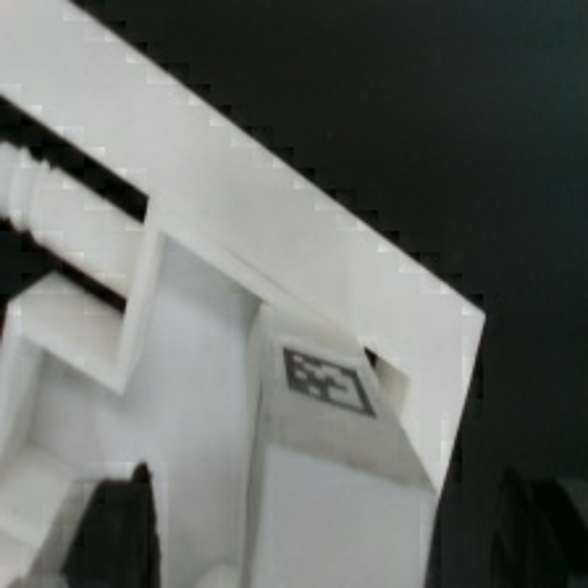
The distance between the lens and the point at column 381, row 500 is 7 cm.
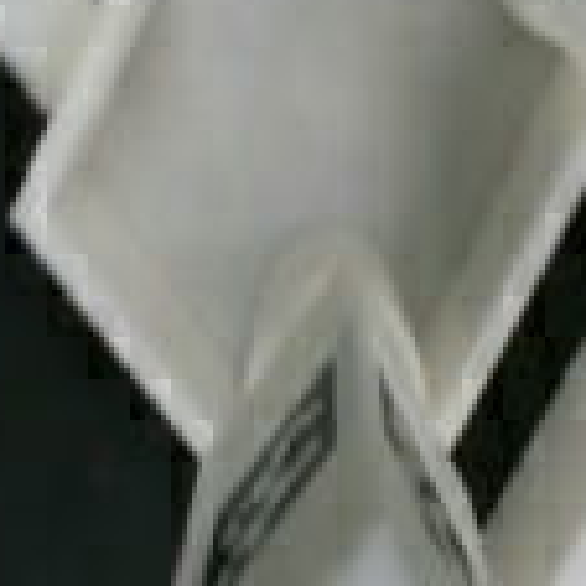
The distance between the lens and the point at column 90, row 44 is 13 cm.
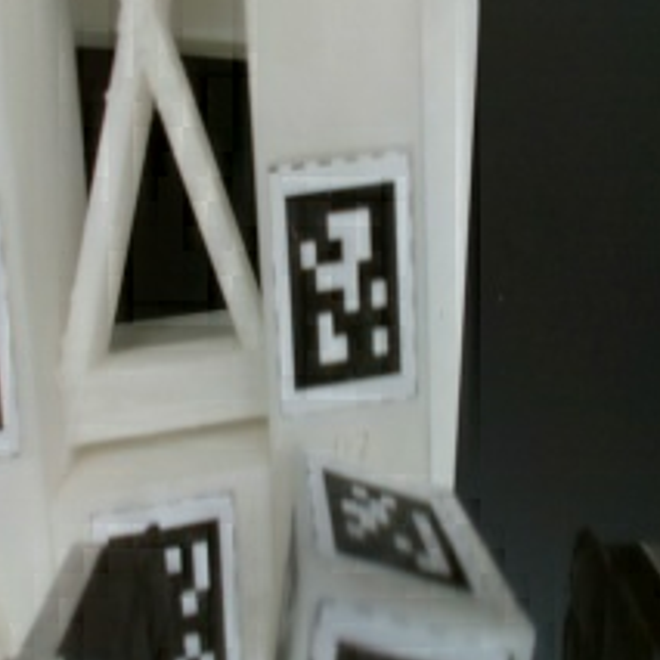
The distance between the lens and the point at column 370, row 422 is 10 cm.
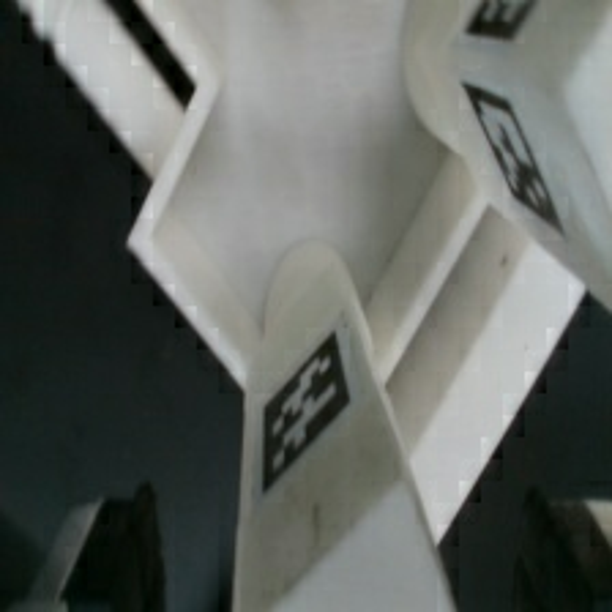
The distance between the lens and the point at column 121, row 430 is 15 cm.
